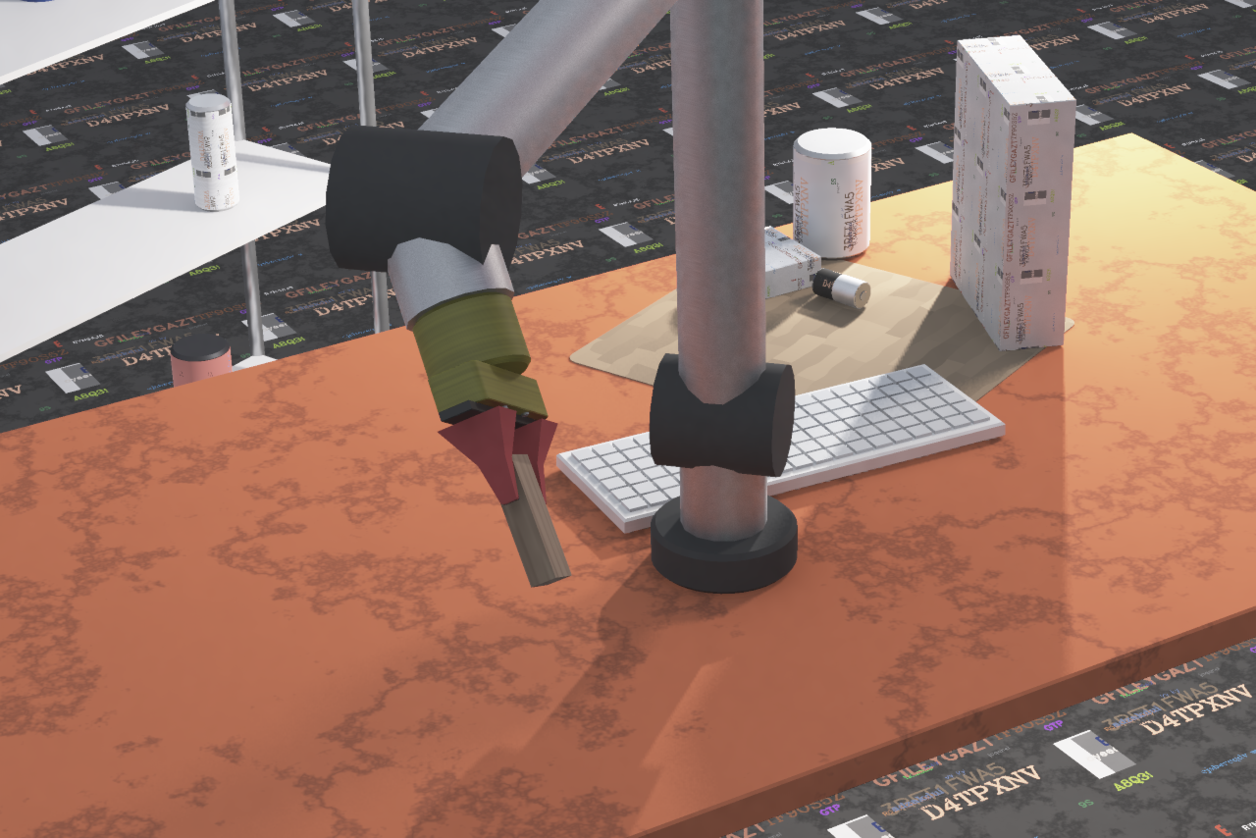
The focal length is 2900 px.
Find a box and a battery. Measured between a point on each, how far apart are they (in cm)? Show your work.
Box: pixel (1012, 191), depth ≈ 252.8 cm
Battery: pixel (841, 288), depth ≈ 267.9 cm
Difference across the image ≈ 15.8 cm
Depth difference = 267.9 − 252.8 = 15.1 cm
Total distance = √(difference across the image² + depth difference²) = √(15.8² + 15.1²) = 21.9 cm
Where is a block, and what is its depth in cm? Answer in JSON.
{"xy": [534, 529], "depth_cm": 167.4}
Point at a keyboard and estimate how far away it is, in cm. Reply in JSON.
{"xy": [819, 443], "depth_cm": 241.4}
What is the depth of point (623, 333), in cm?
265.0
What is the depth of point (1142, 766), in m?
3.48
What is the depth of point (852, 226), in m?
2.77
